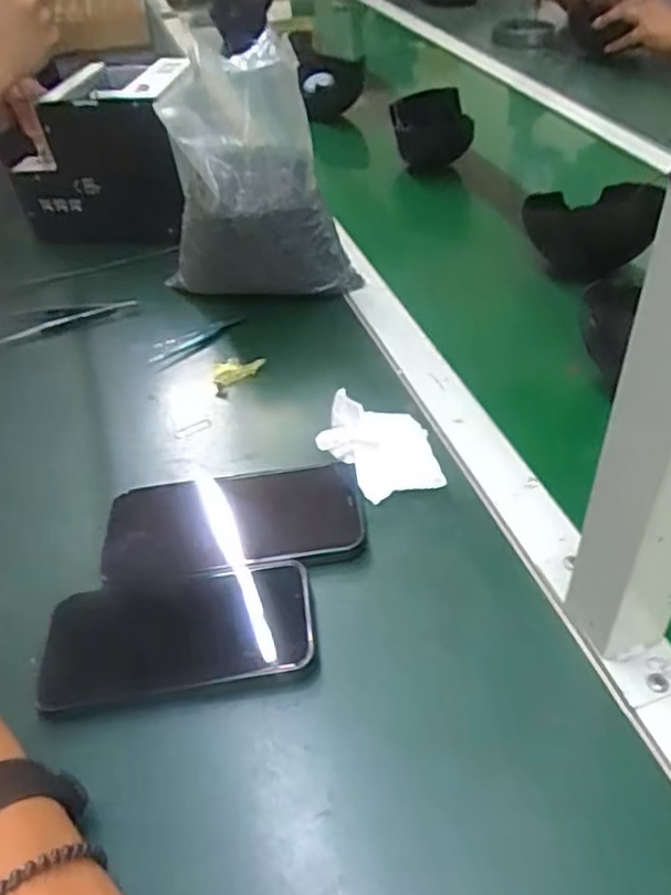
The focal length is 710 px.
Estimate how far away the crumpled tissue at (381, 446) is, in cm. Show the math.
Edge pixels: (340, 388), (436, 489)
Real size across the line of sight ≈ 9.4 cm
Apparent size = √((436 − 340)² + (489 − 388)²) = 139 px
Distance from the camera = focal length × real size ÷ apparent size = 710 × 9.4 ÷ 139 = 48.0 cm
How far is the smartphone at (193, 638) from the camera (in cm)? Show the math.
Edge pixels: (39, 660), (313, 610)
Real size across the line of sight ≈ 15.7 cm
Apparent size = √((313 − 39)² + (660 − 610)²) = 279 px
Distance from the camera = focal length × real size ÷ apparent size = 710 × 15.7 ÷ 279 = 40.0 cm
